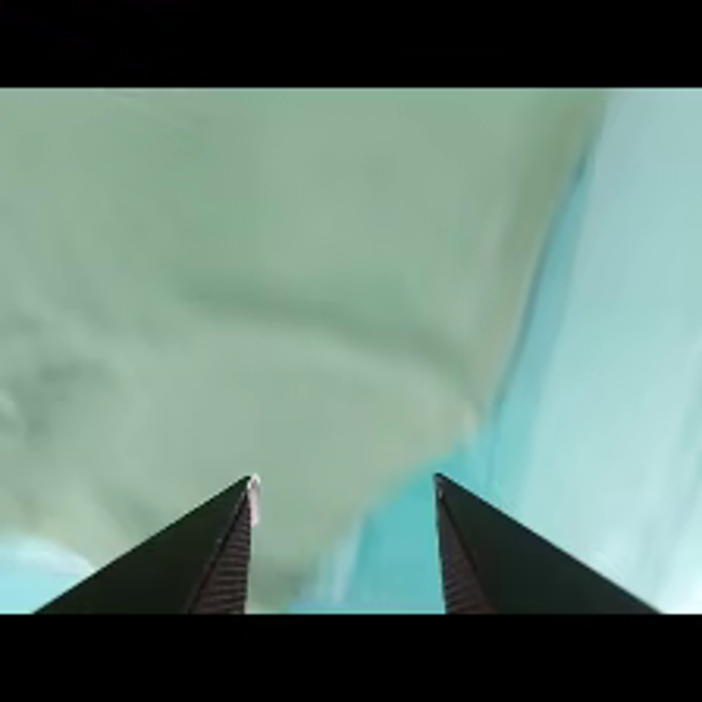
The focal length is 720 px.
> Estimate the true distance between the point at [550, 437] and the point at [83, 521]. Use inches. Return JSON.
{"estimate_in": 9.4}
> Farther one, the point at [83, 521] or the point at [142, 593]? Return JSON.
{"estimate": "point at [83, 521]"}
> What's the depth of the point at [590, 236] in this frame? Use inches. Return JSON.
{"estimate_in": 10.2}
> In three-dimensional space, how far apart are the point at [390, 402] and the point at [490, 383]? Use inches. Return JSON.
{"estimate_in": 1.7}
